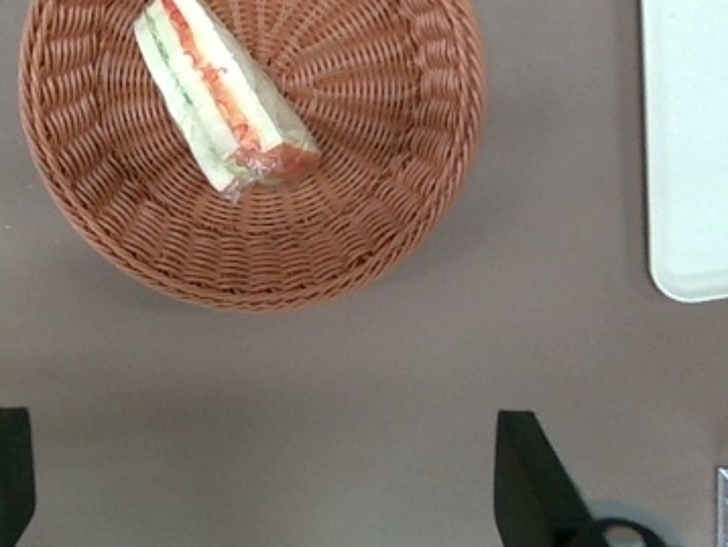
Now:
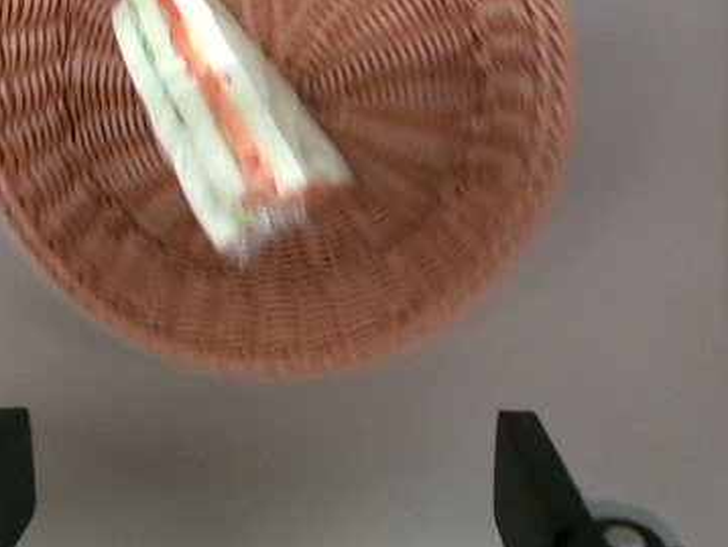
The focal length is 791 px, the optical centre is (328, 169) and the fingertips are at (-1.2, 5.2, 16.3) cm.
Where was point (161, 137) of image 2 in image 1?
[174, 114]
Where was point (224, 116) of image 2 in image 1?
[221, 96]
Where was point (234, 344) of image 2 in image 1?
[228, 285]
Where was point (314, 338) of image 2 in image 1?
[291, 280]
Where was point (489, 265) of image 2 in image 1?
[426, 219]
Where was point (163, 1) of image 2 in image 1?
[174, 14]
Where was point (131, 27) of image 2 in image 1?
[149, 34]
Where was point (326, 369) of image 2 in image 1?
[300, 304]
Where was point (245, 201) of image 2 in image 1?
[237, 156]
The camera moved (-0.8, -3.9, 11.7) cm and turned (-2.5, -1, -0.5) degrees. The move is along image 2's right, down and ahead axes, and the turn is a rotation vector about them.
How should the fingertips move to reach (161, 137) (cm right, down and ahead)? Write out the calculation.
Match in image 1: (174, 114)
Lens distortion: small
Without the rotation = (174, 114) rotated by (2.5, 1, 0.5) degrees = (188, 78)
Disparity in y = 78 − 137 = -59 px
Pixels from centre = 78 − 169 = -91 px
Depth = (focal length × move down − pixels from centre × move ahead) ÷ disparity = (791 × (-3.9) − (-91) × 11.7) ÷ (-59) = (-3084.9 − (-1064.7)) ÷ (-59) = -2020.2 ÷ (-59) = 34.2 cm
Right of the camera = (x − centre x) × depth ÷ focal length = (161 − 328) × 34.2 ÷ 791 = -7.2 cm
Down from the camera = (y − centre y) × depth ÷ focal length = (137 − 169) × 34.2 ÷ 791 = -1.4 cm
From the fingertips = (right, down, depth) − fingertips = (-7.2, -1.4, 34.2) − (-1.2, 5.2, 16.3) = (-6.0, -6.6, 17.9) cm
Between the fingers? no
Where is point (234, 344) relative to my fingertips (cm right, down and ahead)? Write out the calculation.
Match in image 1: (228, 285)
Lens distortion: small
Without the rotation = (228, 285) rotated by (2.5, 1, 0.5) degrees = (242, 249)
Disparity in y = 249 − 344 = -95 px
Pixels from centre = 249 − 169 = 80 px
Depth = (focal length × move down − pixels from centre × move ahead) ÷ disparity = (791 × (-3.9) − 80 × 11.7) ÷ (-95) = (-3084.9 − 936) ÷ (-95) = -4020.9 ÷ (-95) = 42.3 cm
Right of the camera = (x − centre x) × depth ÷ focal length = (234 − 328) × 42.3 ÷ 791 = -5.0 cm
Down from the camera = (y − centre y) × depth ÷ focal length = (344 − 169) × 42.3 ÷ 791 = 9.4 cm
From the fingertips = (right, down, depth) − fingertips = (-5.0, 9.4, 42.3) − (-1.2, 5.2, 16.3) = (-3.8, 4.2, 26.0) cm
Between the fingers? no
